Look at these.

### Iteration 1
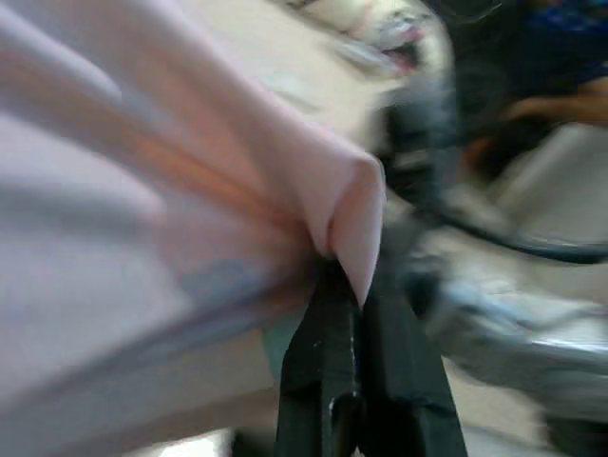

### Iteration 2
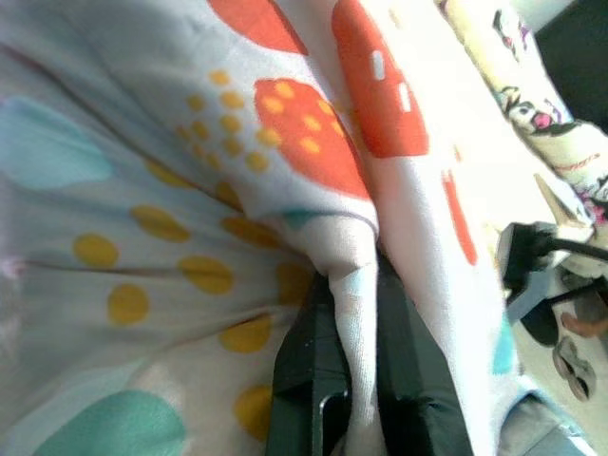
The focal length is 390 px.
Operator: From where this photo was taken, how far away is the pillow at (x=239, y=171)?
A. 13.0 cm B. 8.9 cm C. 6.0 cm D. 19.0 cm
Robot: B
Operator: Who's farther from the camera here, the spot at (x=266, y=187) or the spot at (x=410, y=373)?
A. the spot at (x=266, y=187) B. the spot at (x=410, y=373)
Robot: A
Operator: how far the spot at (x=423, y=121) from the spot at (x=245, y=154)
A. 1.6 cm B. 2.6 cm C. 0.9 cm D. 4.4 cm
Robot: D
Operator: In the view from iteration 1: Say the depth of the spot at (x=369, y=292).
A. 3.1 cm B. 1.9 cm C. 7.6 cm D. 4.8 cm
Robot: C
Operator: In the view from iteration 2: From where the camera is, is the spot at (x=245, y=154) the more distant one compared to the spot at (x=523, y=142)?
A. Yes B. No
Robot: B
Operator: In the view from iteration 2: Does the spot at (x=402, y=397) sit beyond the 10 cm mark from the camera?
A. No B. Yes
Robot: A
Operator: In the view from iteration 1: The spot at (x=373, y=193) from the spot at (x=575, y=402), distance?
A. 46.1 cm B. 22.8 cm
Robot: B
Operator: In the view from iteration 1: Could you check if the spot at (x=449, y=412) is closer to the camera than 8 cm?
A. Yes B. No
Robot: A
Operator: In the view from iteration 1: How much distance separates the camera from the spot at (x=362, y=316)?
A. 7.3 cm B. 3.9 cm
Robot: A
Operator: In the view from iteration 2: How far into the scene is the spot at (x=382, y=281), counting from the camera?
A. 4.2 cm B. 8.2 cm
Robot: B
